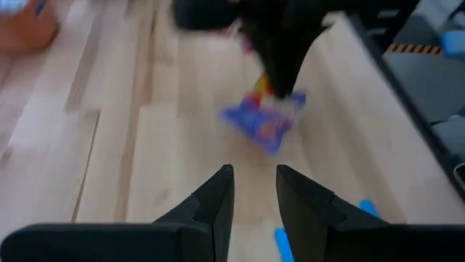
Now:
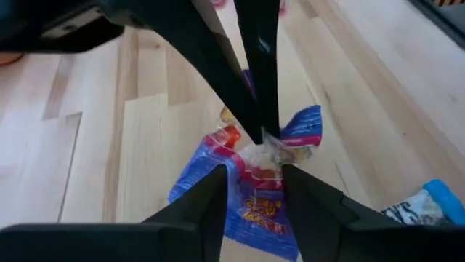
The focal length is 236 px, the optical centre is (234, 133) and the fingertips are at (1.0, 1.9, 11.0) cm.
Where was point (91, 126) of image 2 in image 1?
[109, 123]
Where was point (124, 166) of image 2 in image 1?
[137, 162]
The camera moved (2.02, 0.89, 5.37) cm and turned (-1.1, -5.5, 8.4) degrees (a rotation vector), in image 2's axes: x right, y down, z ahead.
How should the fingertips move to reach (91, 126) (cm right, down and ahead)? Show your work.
Same point in image 1: (109, 123)
Lens distortion: small
Without the rotation = (109, 123) rotated by (1.1, 5.5, -8.4) degrees = (136, 135)
Parallax in x = 136 - 91 = 45 px
Pixels from centre = 136 - 234 = -98 px
Depth = (focal length * move right - pixels from centre * move ahead) / parallax = (236 * 2.02 - (-98) * 5.37) / 45 = (476.72 - (-526.26)) / 45 = 1002.98 / 45 = 22.3 cm
Right of the camera ~ -13.7 cm
Down from the camera ~ -0.7 cm
Offset = (right, down, depth) - fingertips = (-13.7, -0.7, 22.3) - (1.0, 1.9, 11.0) = (-14.7, -2.6, 11.3) cm
Between the fingers? no
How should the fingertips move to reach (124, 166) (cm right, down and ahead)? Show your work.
Same point in image 1: (137, 162)
Lens distortion: small
Without the rotation = (137, 162) rotated by (1.1, 5.5, -8.4) degrees = (167, 168)
Parallax in x = 167 - 124 = 43 px
Pixels from centre = 167 - 234 = -67 px
Depth = (focal length * move right - pixels from centre * move ahead) / parallax = (236 * 2.02 - (-67) * 5.37) / 43 = (476.72 - (-359.79)) / 43 = 836.51 / 43 = 19.5 cm
Right of the camera = (x - centre x) * depth / focal length = (124 - 234) * 19.5 / 236 = -9.1 cm
Down from the camera = (y - centre y) * depth / focal length = (166 - 133) * 19.5 / 236 = 2.7 cm
Offset = (right, down, depth) - fingertips = (-9.1, 2.7, 19.5) - (1.0, 1.9, 11.0) = (-10.1, 0.8, 8.5) cm
Between the fingers? no
